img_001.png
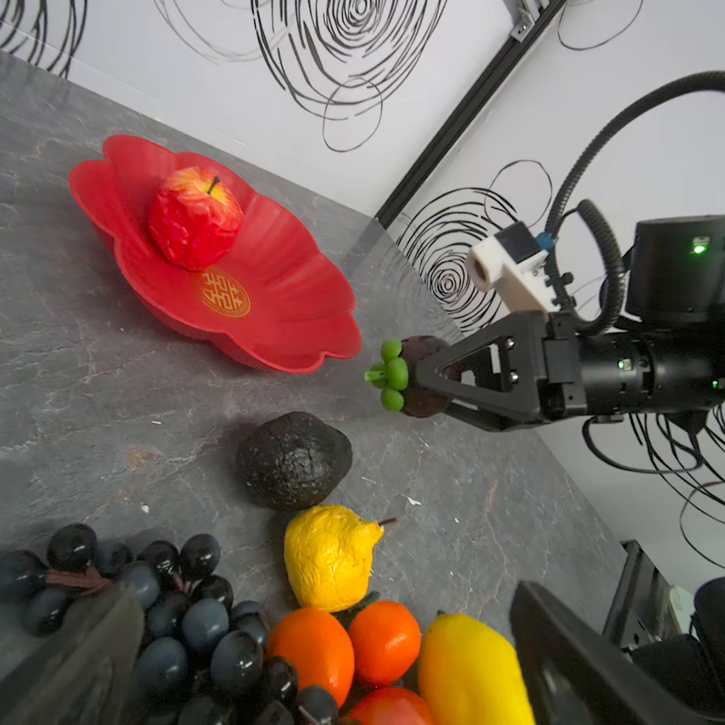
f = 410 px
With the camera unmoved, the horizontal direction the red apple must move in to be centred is right.
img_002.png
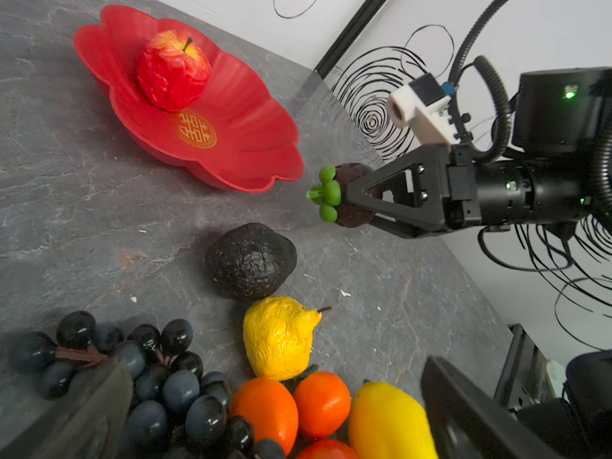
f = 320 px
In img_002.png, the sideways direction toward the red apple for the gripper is left.
